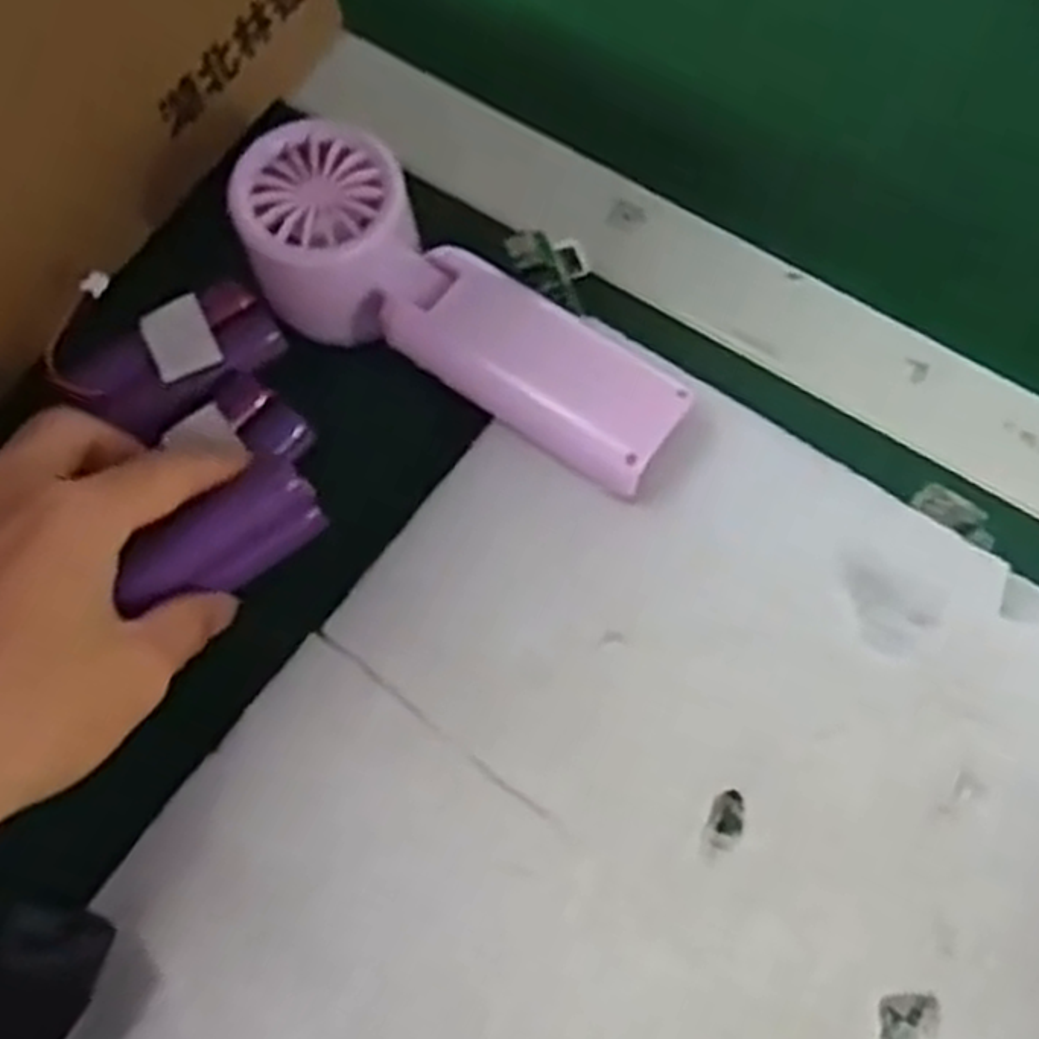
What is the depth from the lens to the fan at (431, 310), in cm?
36.8
